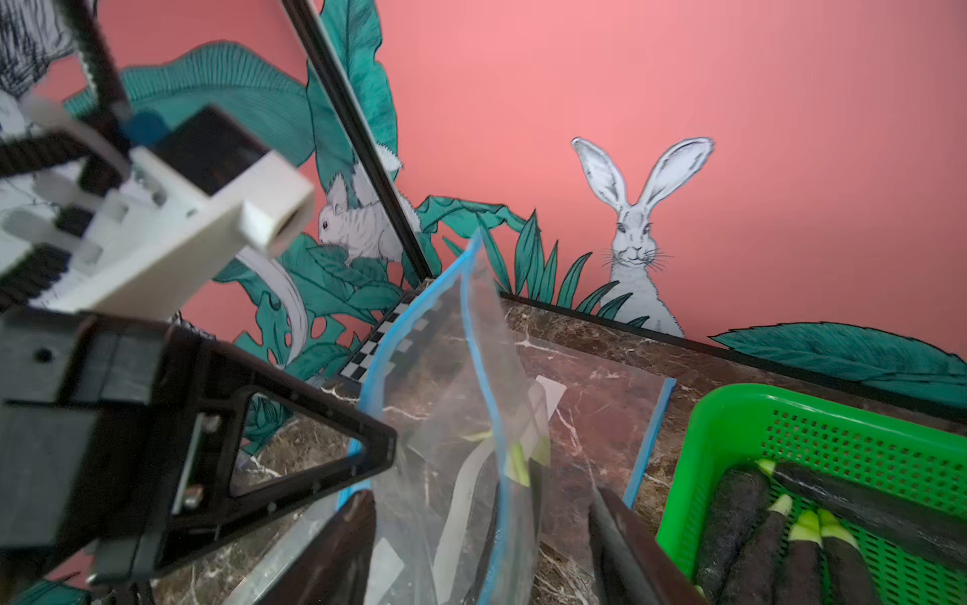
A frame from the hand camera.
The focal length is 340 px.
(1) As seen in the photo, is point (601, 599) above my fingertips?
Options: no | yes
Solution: no
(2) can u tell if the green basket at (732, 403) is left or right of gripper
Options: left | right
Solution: right
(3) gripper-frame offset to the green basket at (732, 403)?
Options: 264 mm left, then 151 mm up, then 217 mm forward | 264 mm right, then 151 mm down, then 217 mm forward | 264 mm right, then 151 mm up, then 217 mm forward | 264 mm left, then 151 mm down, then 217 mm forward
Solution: 264 mm right, then 151 mm down, then 217 mm forward
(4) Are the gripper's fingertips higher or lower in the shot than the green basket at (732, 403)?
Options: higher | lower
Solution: lower
